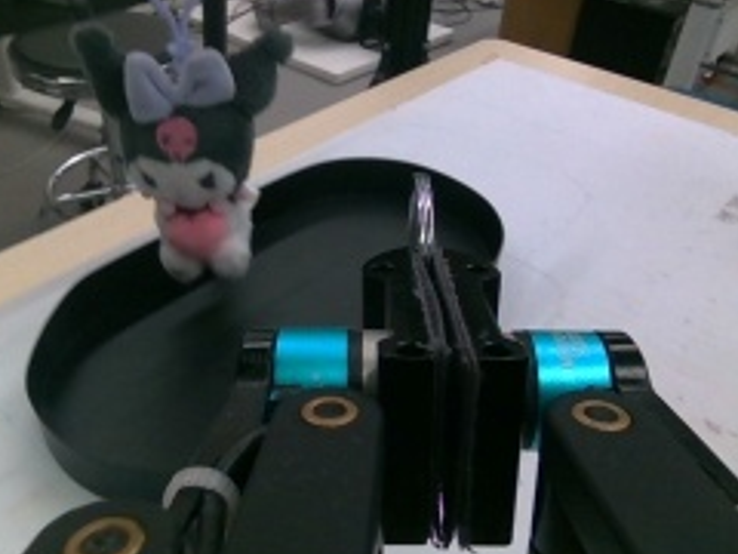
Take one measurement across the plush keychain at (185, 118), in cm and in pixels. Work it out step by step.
Physical size ~ 7.6 cm
Edge pixels: (121, 145), (275, 83)
Size in the image = sqrt((275 - 121)**2 + (145 - 83)**2) = 166 px
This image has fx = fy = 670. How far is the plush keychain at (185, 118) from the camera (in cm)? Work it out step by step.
Distance from the camera = focal length * physical size / size in the image = 670 * 7.6 / 166 = 30.7 cm
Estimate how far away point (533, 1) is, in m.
2.313
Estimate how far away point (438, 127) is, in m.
0.587
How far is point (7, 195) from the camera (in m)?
1.615
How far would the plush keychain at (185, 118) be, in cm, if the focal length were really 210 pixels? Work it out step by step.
Distance from the camera = focal length * physical size / size in the image = 210 * 7.6 / 166 = 9.6 cm
